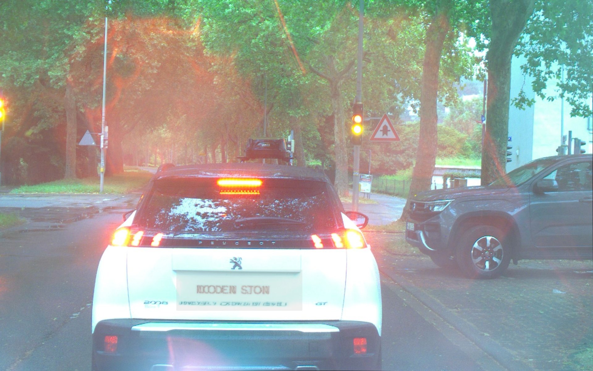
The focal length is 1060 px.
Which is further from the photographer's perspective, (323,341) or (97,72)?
(97,72)

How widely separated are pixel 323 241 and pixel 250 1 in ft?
131

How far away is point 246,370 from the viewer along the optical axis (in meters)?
5.90

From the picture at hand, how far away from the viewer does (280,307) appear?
5981 mm

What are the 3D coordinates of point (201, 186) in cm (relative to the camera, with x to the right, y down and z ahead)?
(-55, 3, 629)

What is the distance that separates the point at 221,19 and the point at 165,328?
4721cm

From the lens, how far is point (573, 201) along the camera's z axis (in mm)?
15049

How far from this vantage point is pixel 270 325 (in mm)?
5949

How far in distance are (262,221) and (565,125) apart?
48809 millimetres

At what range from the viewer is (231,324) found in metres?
5.95

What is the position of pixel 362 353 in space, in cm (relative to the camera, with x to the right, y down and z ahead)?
(39, 97, 603)

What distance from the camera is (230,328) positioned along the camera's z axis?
19.6 ft

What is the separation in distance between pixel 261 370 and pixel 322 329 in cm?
41

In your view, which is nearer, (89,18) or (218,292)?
(218,292)

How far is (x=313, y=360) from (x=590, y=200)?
10118 mm

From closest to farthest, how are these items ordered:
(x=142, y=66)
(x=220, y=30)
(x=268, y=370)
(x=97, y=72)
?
(x=268, y=370) → (x=220, y=30) → (x=142, y=66) → (x=97, y=72)

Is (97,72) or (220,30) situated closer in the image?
(220,30)

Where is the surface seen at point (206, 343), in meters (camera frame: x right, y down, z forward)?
(-0.49, 0.90, 5.94)

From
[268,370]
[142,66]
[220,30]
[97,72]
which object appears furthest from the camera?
[97,72]

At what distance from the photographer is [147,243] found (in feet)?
19.6

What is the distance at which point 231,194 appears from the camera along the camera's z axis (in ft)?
19.6

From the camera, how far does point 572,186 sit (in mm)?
16752

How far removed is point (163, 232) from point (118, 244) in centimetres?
28
